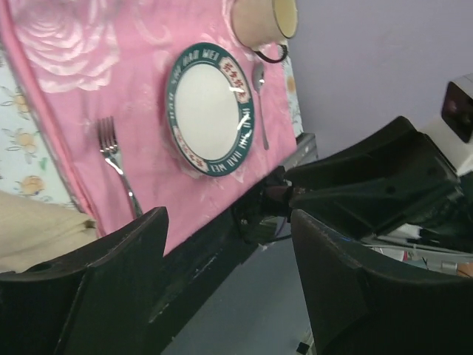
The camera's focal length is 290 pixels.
Please estimate how far the pink placemat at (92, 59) lies ahead of the gripper tips along its pointing axis. Give it in cm.
roughly 21.8 cm
right of the claw: the beige napkin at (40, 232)? Write 1 for yes and 0 for no.
0
The fork handle at (111, 160) is to the right of the end effector, true? Write 1 for yes and 0 for no.
0
How far across, left or right, is the pink placemat from the jaws in cm?
15.0 cm left
What is the remaining forward travel for the fingers to reach the plate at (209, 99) in cm?
roughly 30.6 cm
Give the lateral move that would center the gripper on the plate. Give it in cm.
3.4 cm left
Does the TCP fall short of the beige napkin after 2 cm along its heading? Write 1 for yes and 0 for no.
1
